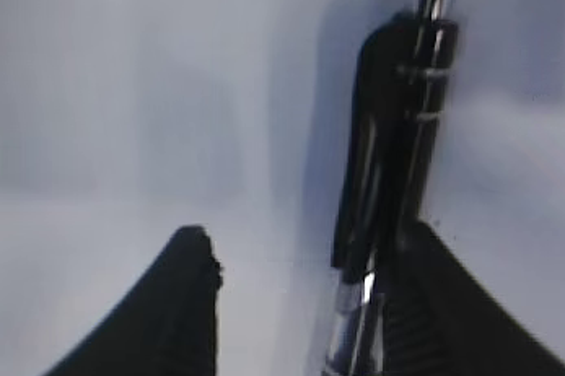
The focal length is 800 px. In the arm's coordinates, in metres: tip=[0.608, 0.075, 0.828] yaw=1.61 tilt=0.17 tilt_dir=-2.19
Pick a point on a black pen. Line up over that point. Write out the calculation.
Black pen: at (406, 57)
Spot straight below the gripper: (313, 163)
Error right in the image ≈ 0.017 m
Error up in the image ≈ 0.023 m
Image right, in the arm's axes = (cos(yaw), sin(yaw)) = (cos(1.61), sin(1.61)) = (-0.039, 0.999)
Image up, in the arm's axes = (-sin(yaw), cos(yaw)) = (-0.999, -0.039)
Move = error right × image right + error up × image up = 0.017 × (-0.039, 0.999) + 0.023 × (-0.999, -0.039) = (-0.024, 0.016) m
New position = tip + move = (0.608, 0.075) + (-0.024, 0.016) = (0.584, 0.091) m
Length of the move = √((-0.024)² + 0.016²) = 0.029 m
Lined up already (within 0.02 m)? 0.029 ≥ 0.02, so no
